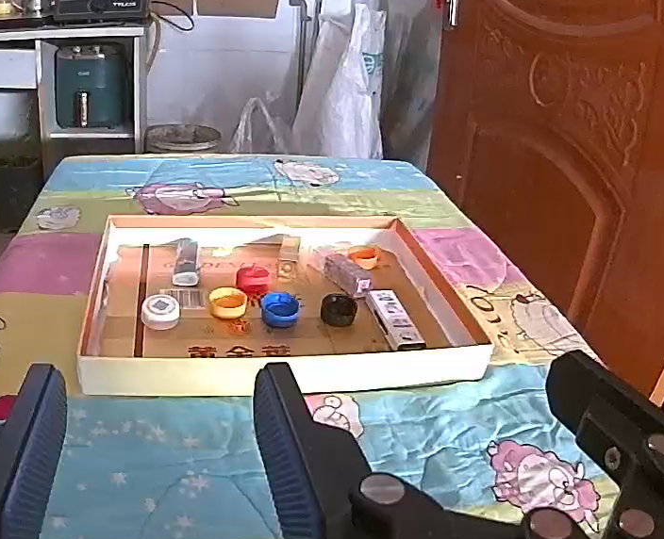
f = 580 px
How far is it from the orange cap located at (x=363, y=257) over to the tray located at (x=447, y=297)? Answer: About 10.6 cm apart.
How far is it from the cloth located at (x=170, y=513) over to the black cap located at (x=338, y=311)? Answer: About 22.8 cm apart.
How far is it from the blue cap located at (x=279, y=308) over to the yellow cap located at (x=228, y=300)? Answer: About 4.3 cm apart.
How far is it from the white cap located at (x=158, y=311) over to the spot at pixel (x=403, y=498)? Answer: About 37.7 cm apart.
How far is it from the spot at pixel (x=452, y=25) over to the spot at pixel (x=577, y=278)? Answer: About 64.0 cm apart.
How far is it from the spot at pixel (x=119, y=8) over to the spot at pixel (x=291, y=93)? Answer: About 85.9 cm apart.
